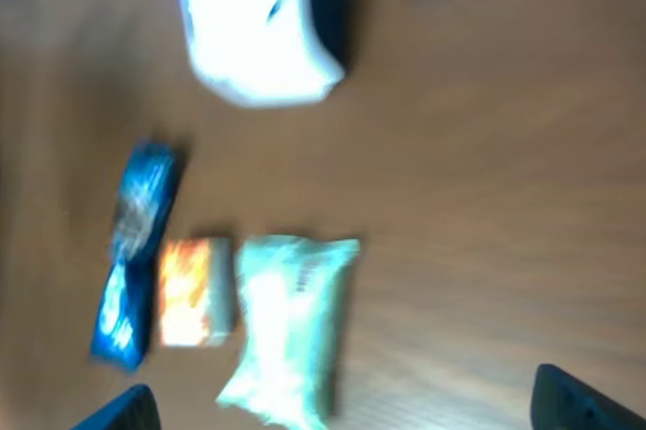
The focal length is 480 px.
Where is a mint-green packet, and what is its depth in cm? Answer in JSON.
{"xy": [292, 266], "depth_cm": 30.4}
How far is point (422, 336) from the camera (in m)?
0.285
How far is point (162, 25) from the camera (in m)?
0.428
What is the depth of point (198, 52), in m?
0.320
